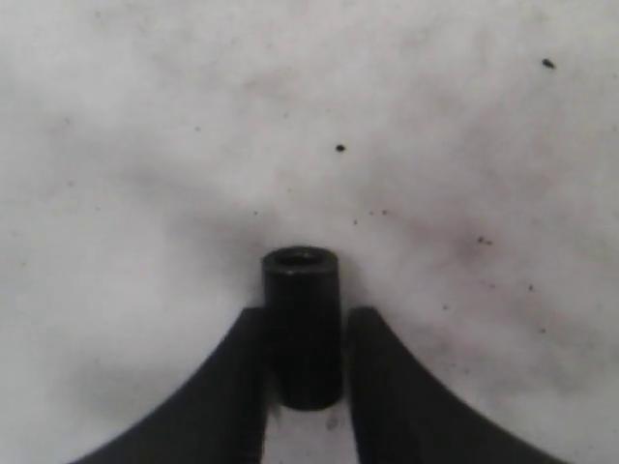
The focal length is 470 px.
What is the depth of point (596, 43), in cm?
10.4
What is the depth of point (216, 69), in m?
0.108
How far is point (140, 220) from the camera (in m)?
0.117
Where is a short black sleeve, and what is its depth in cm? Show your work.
Location: (301, 284)
Endpoints: (299, 247), (309, 409)
Size in pixels = sqrt((309 - 299)**2 + (409 - 247)**2) = 162 px
Physical size ~ 3.7 cm
Distance from the camera = focal length * physical size / size in pixels = 470 * 3.7 / 162 = 10.7 cm
